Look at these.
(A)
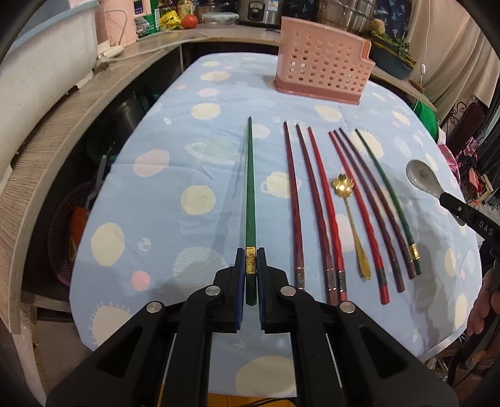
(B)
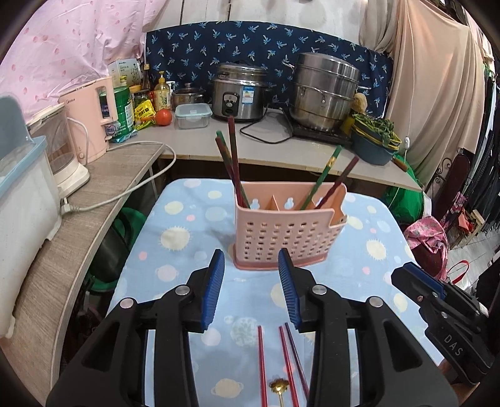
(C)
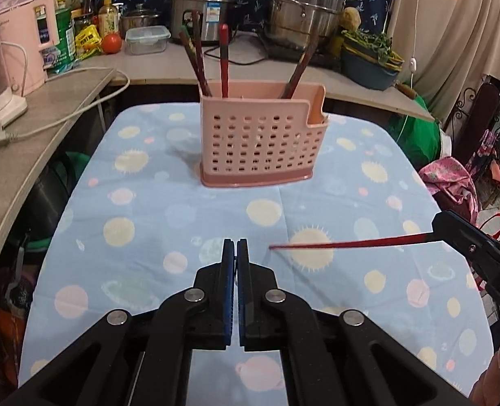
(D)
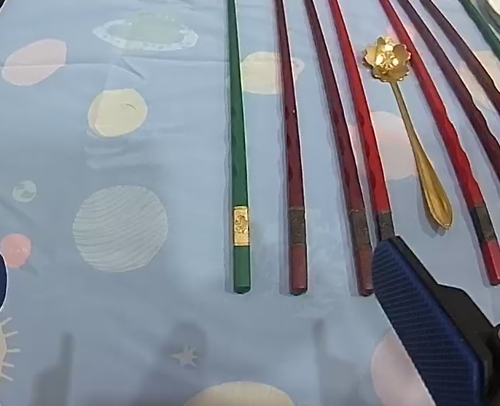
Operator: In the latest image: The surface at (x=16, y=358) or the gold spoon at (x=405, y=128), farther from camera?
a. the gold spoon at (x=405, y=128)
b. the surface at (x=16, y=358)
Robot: a.
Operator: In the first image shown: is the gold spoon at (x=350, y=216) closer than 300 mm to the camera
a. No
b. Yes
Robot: b.
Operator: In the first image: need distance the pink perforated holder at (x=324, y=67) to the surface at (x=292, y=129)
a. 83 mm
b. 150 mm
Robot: b.
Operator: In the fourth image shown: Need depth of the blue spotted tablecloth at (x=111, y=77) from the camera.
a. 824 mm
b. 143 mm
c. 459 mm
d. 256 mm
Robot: d.
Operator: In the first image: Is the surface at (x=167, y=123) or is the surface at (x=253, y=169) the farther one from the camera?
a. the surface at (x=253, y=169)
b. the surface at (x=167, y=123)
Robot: b.
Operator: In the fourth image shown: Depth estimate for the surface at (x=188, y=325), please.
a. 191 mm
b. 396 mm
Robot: a.
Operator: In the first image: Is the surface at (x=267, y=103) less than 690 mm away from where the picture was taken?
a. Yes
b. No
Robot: a.
